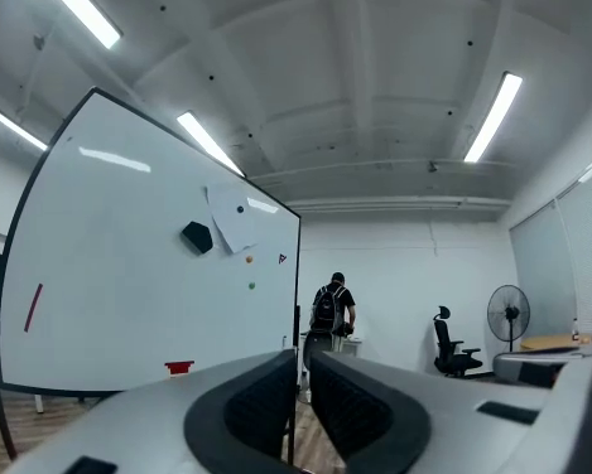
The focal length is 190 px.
What's the range from the camera to the spot at pixel (434,241)? (in metres)

2.88 m

In terms of distance to the camera, which is greater: the spot at pixel (383,201) or the spot at pixel (299,293)?

The spot at pixel (299,293)

depth from camera for the spot at pixel (457,259)
(in metres)

2.63 m

How far away does the spot at pixel (463,149) sit from the point where this was shot? (in metres)

2.64 m

distance from camera to the spot at pixel (307,161)? (in metres)

3.69 m

How far does the spot at pixel (285,257) lie from the point of view of this shot? (in metres)

1.10 m

